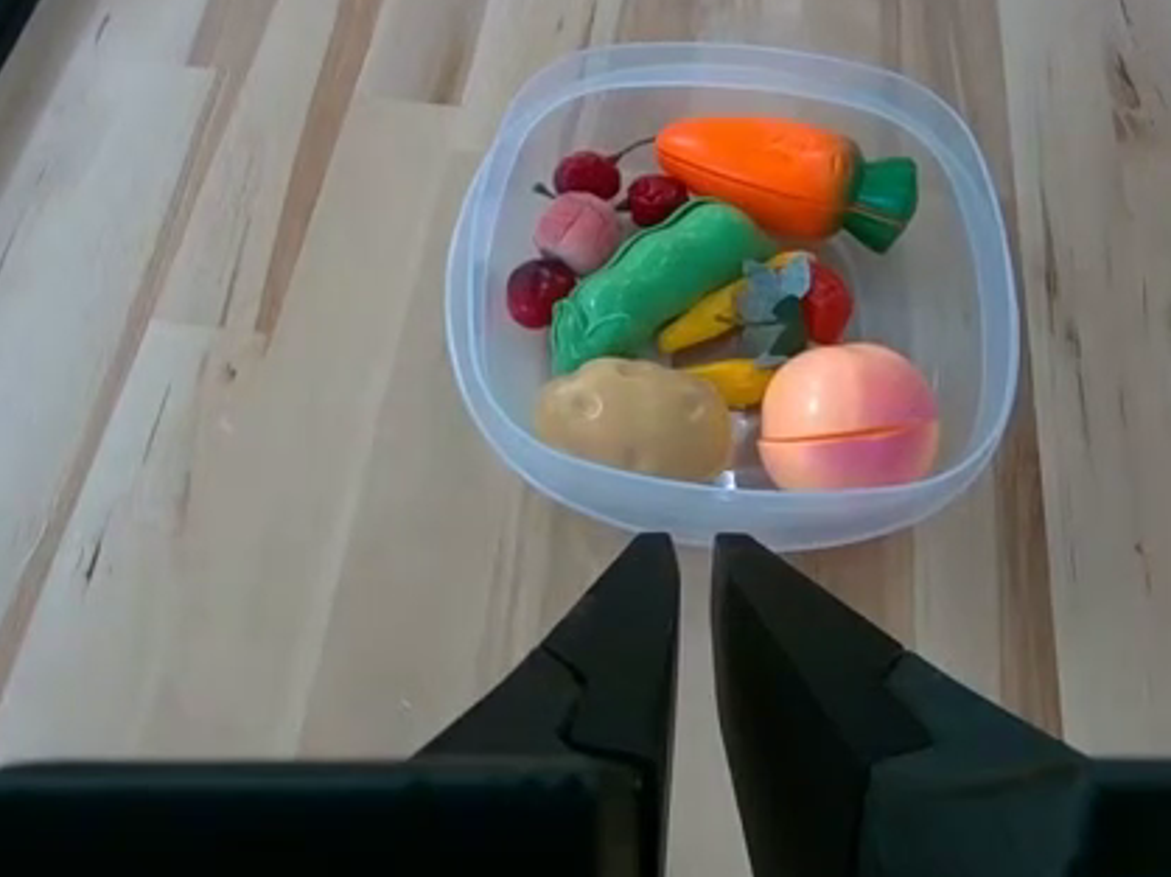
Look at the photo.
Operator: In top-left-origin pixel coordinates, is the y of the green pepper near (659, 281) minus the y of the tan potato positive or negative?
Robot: Negative.
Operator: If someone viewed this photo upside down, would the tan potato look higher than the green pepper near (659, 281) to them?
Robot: Yes.
